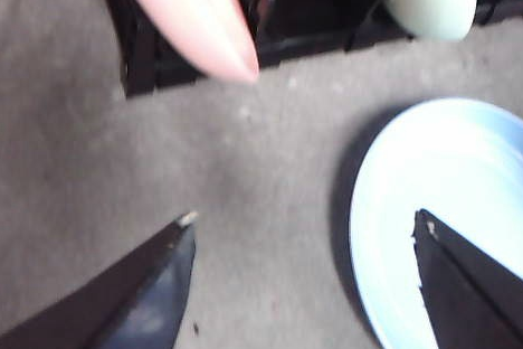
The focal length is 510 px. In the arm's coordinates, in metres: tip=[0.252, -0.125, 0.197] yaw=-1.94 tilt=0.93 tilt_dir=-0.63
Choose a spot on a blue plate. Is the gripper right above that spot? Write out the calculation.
Blue plate: pixel (487, 207)
Spot straight below the gripper: (198, 324)
Error right in the picture ~ 0.201 m
Error up in the picture ~ 0.085 m
Picture right, in the arm's axes = (cos(yaw), sin(yaw)) = (cos(-1.94), sin(-1.94)) = (-0.361, -0.933)
Picture up, in the arm's axes = (-sin(yaw), cos(yaw)) = (0.933, -0.361)
Move = error right * picture right + error up * picture up = 0.201 * (-0.361, -0.933) + 0.085 * (0.933, -0.361) = (0.007, -0.218) m
Target = tip + move = (0.252, -0.125) + (0.007, -0.218) = (0.259, -0.343) m
Distance to move = sqrt(0.007**2 + (-0.218)**2) = 0.218 m
Lined up (within 0.02 m)? 0.218 >= 0.02, so no
